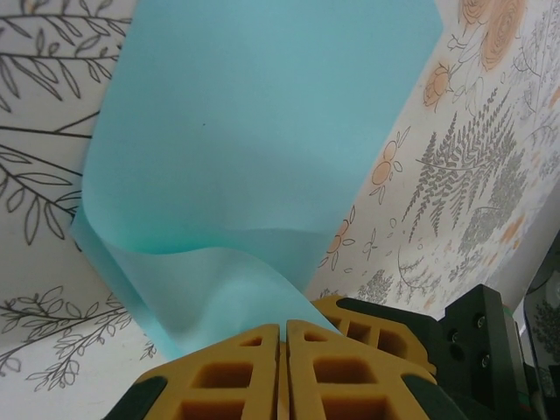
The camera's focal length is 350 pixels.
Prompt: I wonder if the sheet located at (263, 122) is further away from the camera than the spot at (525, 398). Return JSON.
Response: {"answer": false}

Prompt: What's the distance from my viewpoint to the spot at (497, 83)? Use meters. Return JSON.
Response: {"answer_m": 0.192}

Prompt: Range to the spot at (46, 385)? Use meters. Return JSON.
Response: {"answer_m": 0.085}

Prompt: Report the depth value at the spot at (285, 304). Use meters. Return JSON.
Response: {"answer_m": 0.109}

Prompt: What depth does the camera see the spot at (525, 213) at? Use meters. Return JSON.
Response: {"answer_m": 0.442}

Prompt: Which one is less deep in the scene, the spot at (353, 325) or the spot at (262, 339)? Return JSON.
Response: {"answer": "spot at (262, 339)"}

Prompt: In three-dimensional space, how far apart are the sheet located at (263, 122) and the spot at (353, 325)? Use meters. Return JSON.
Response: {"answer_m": 0.080}

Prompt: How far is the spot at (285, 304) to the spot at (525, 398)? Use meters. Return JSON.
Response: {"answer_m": 0.088}

